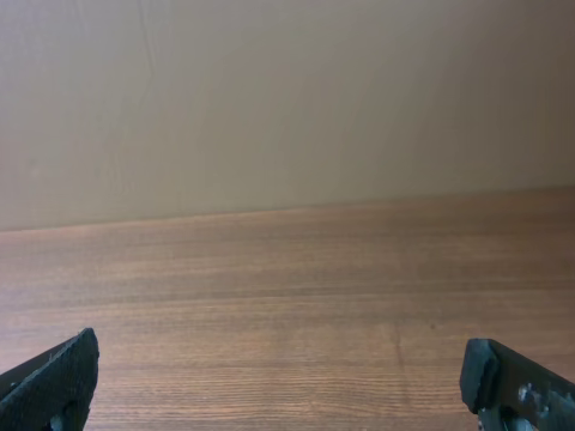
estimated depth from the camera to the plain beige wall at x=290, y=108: 56.8 cm
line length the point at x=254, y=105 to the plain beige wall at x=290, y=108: 5.3 cm
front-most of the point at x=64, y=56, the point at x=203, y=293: The point at x=203, y=293
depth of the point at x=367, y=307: 39.7 cm
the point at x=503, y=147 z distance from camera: 58.1 cm
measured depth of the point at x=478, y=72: 53.4 cm
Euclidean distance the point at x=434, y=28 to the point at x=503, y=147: 20.8 cm
